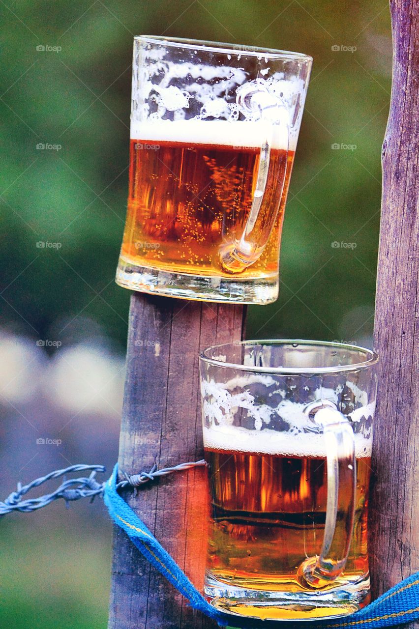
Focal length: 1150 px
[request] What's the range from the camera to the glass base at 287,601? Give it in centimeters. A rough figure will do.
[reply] 55 centimeters from the camera.
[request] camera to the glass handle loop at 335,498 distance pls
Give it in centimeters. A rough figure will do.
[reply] About 52 centimeters.
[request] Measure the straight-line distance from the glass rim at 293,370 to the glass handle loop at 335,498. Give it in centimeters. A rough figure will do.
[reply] Around 6 centimeters, point to point.
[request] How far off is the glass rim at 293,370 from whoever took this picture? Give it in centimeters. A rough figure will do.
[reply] It's about 54 centimeters away.
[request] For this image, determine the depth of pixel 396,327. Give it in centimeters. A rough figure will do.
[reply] That's 59 centimeters.
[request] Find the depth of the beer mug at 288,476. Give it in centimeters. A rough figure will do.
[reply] The camera is 54 centimeters from the beer mug at 288,476.
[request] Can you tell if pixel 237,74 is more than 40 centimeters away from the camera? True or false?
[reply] true
